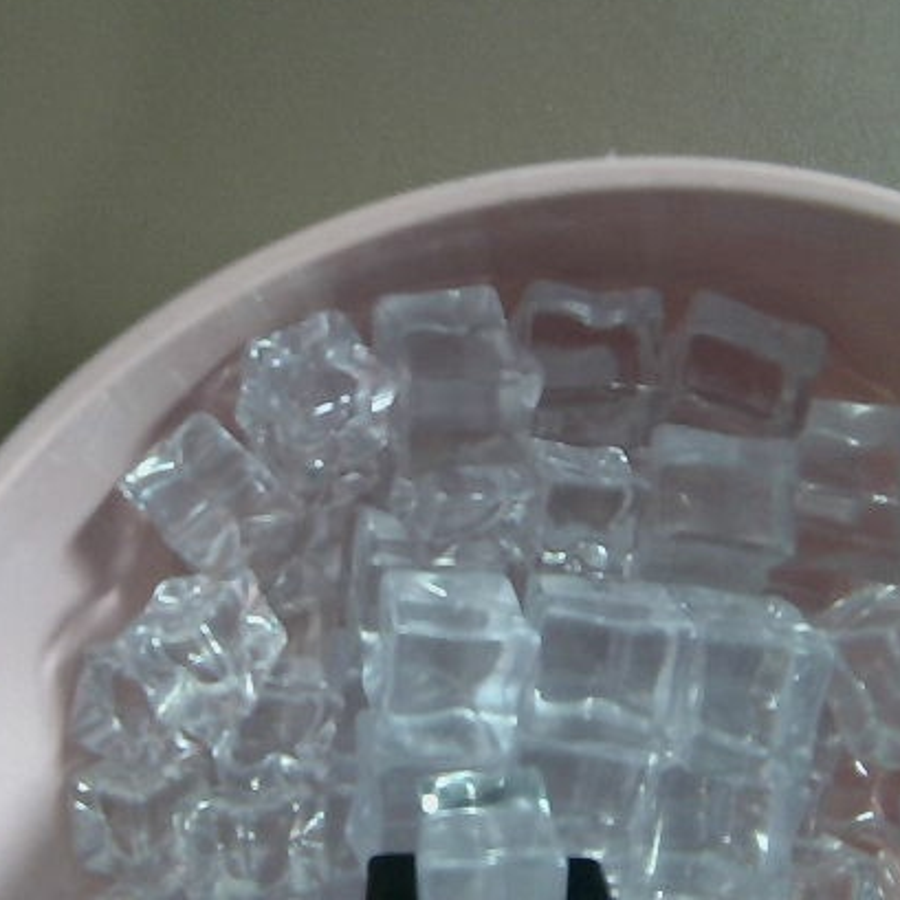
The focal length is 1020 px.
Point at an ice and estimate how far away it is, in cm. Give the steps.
Pixel: (489, 843)
Opposite edges: (419, 833), (555, 833)
Size in pixels = 555 - 419 = 136 px
Real size ≈ 2.0 cm
Distance from the camera = focal length · real size / size in pixels = 1020 · 2.0 / 136 = 15.0 cm
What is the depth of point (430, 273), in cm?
15.6
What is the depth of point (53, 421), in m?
0.115
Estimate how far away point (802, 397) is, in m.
0.168
